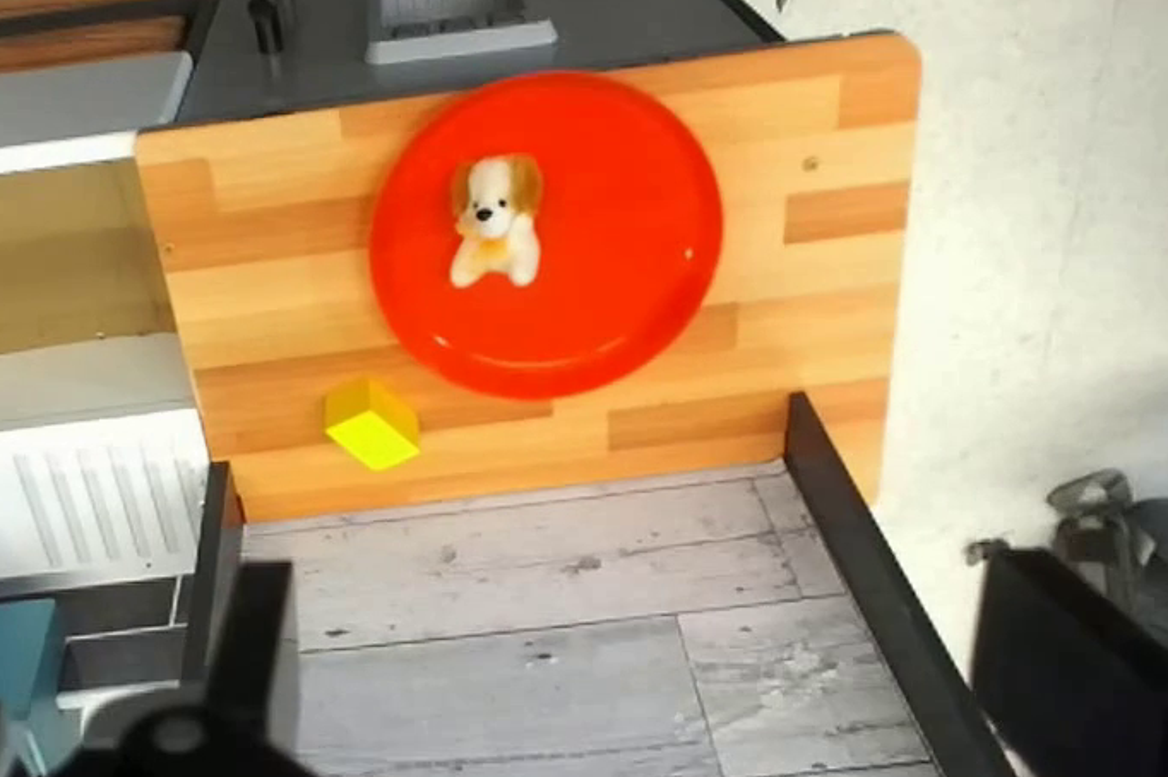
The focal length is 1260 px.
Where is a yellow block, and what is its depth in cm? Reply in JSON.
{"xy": [370, 425], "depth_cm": 69.8}
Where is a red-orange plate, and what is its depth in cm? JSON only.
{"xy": [627, 223], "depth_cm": 63.7}
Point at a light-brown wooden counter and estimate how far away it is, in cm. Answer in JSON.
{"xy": [841, 194], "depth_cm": 63.3}
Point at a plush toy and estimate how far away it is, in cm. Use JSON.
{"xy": [497, 223], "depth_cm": 58.7}
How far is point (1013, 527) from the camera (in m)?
1.51
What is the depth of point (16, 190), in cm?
72.6
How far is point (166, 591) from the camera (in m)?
0.85
